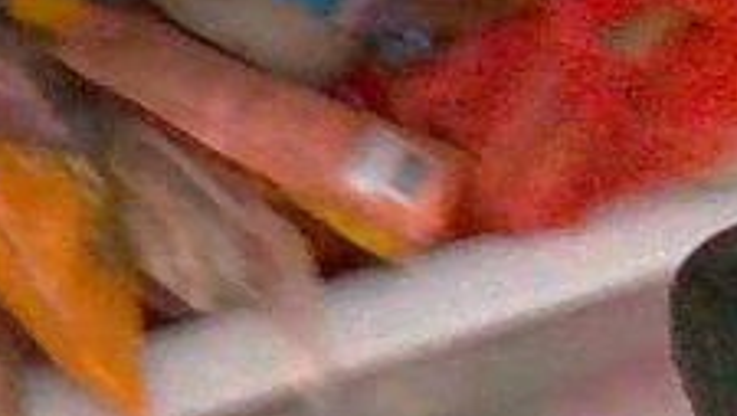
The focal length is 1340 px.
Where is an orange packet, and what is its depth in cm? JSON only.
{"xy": [381, 185], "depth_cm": 44.6}
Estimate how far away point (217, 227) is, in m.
0.452
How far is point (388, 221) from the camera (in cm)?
44.8
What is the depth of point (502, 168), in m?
0.461
